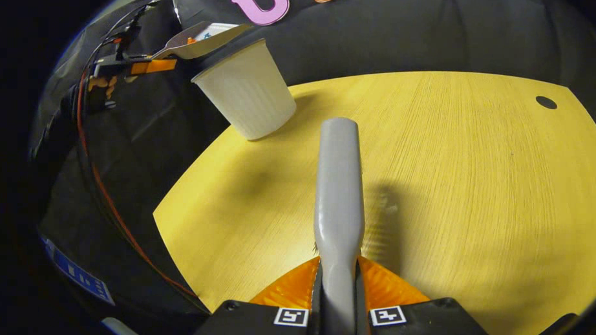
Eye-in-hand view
Q1. What's the range from the camera to the spot at <353, 269>? Answer in a sentence.
A1. The spot at <353, 269> is at a depth of 9.4 centimetres.

Q2. distance camera the desktop seen at <454, 193>
Answer in a sentence.
A2. The camera sees the desktop seen at <454, 193> at a depth of 16.2 centimetres.

Q3. What's the z-distance of the spot at <418, 318> from the camera? Answer in a sentence.
A3. The depth at the spot at <418, 318> is 4.4 centimetres.

Q4. Distance to the spot at <316, 261> exceeds distance to the spot at <350, 264> by how much? Answer in a sentence.
A4. The depth gap between the spot at <350, 264> and the farther spot at <316, 261> is 2.1 centimetres.

Q5. Is the spot at <341, 323> in excess of 4 centimetres from the lens? Reply YES or NO.
A5. YES.

